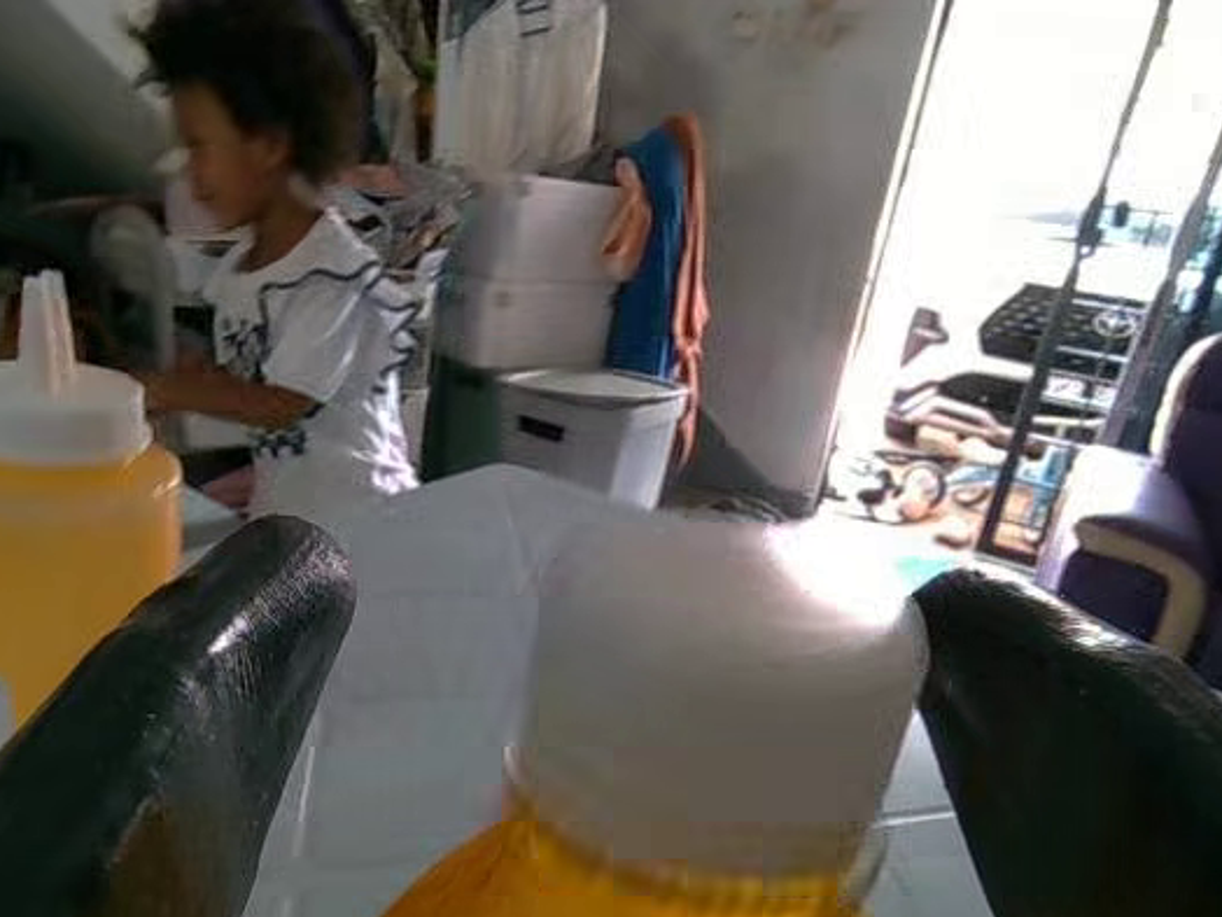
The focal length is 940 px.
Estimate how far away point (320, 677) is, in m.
0.097
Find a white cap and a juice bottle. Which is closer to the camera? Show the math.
White cap: at (728, 670), depth ~ 7.8 cm
Juice bottle: at (43, 488), depth ~ 18.3 cm
Comparison: 7.8 < 18.3
Answer: white cap
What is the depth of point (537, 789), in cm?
8.7
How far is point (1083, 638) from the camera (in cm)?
7.9
